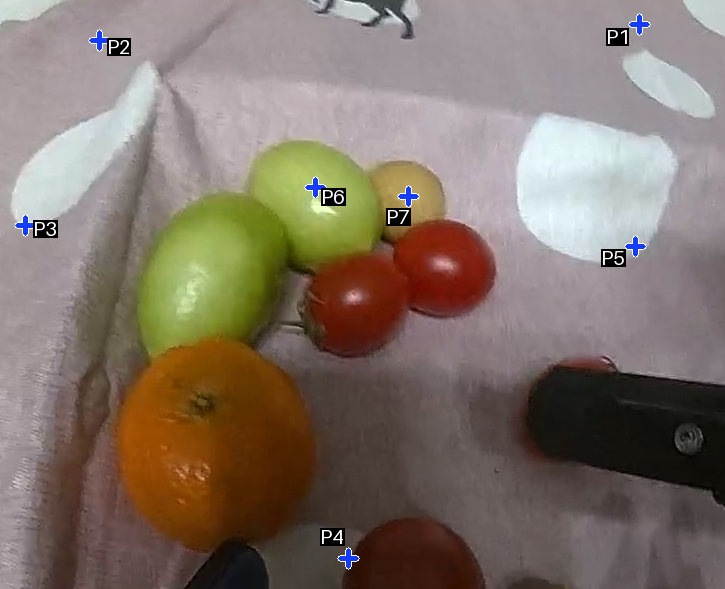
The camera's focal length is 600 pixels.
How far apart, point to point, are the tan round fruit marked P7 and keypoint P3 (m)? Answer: 0.122 m
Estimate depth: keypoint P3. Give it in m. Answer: 0.169 m
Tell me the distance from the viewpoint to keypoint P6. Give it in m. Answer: 0.165 m
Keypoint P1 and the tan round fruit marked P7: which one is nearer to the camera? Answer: the tan round fruit marked P7
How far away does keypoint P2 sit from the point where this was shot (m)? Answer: 0.239 m
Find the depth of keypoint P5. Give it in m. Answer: 0.210 m
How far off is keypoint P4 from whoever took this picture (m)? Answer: 0.125 m
